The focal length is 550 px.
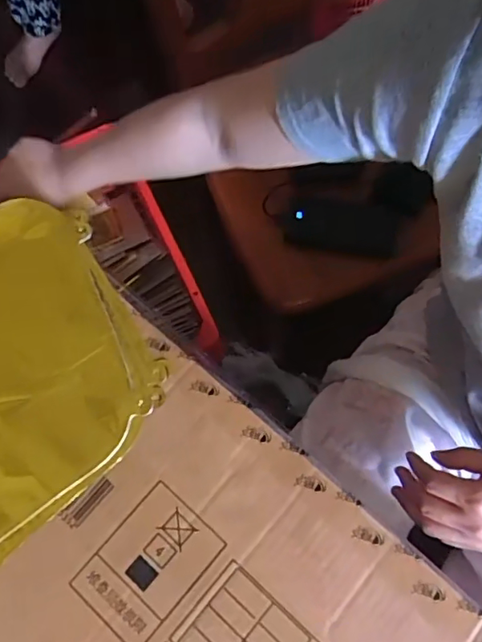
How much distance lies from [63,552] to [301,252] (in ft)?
1.79

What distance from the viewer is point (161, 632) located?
0.37 meters

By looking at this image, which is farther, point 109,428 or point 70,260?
point 70,260

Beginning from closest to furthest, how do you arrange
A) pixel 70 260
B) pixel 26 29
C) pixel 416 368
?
1. pixel 70 260
2. pixel 416 368
3. pixel 26 29

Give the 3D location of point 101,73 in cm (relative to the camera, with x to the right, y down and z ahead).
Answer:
(-42.8, -76.0, 167.4)

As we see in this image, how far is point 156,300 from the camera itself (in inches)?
29.04

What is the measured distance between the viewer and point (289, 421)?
1.16m

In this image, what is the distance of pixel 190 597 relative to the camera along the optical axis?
0.37 meters

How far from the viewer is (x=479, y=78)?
24.0 cm

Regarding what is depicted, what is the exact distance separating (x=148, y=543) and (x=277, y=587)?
9.3 centimetres

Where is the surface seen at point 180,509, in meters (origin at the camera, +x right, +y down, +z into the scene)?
(-0.043, 0.133, 0.391)

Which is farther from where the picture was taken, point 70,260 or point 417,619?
point 70,260

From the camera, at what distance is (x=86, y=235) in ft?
1.49

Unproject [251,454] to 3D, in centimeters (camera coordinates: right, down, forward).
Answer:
(0.8, 9.7, 40.1)

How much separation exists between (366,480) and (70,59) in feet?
5.04

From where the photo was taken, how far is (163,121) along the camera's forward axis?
47.3 centimetres

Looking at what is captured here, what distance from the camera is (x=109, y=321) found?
0.43 meters

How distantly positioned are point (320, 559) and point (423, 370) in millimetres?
262

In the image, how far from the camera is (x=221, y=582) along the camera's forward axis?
0.38 meters

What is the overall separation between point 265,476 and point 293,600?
0.08 m

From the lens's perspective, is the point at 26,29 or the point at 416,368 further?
the point at 26,29

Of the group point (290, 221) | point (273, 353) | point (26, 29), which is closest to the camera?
point (290, 221)

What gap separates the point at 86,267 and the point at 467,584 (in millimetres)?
447
